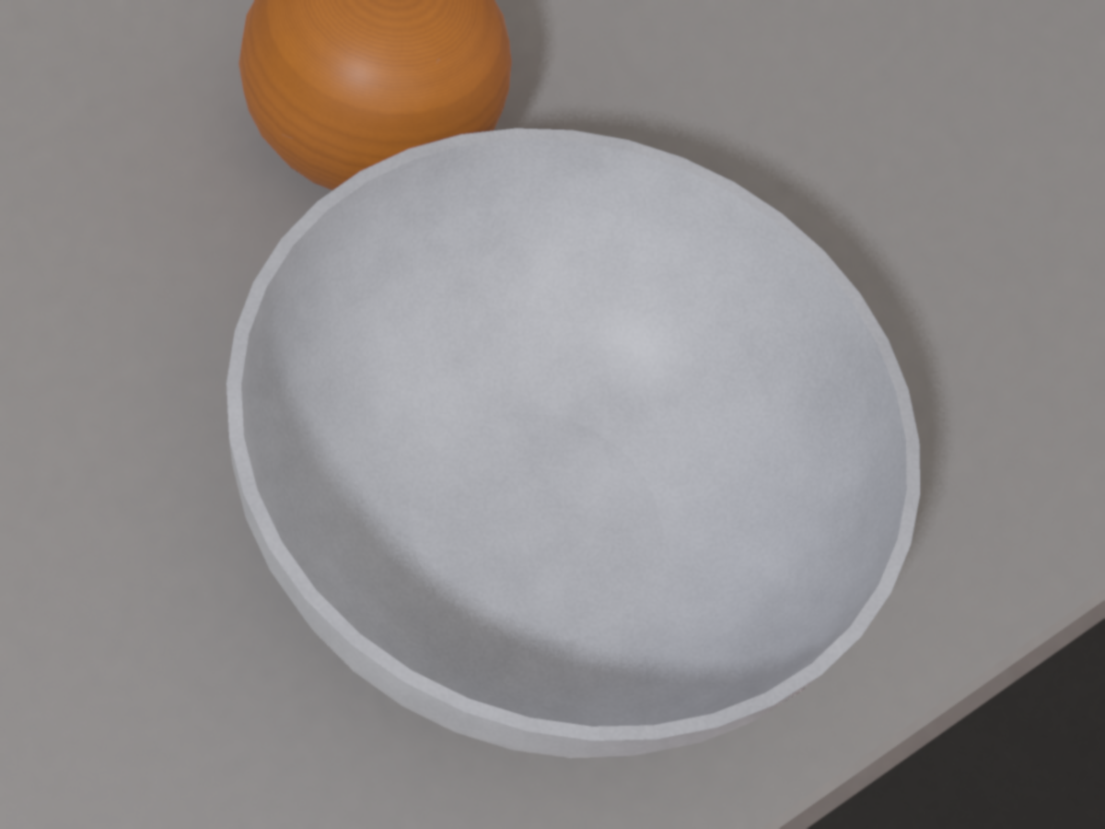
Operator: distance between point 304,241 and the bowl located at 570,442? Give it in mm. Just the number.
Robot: 86
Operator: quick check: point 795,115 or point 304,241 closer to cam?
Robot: point 304,241
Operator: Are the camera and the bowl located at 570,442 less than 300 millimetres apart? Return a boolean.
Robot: False
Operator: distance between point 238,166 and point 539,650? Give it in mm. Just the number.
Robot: 148
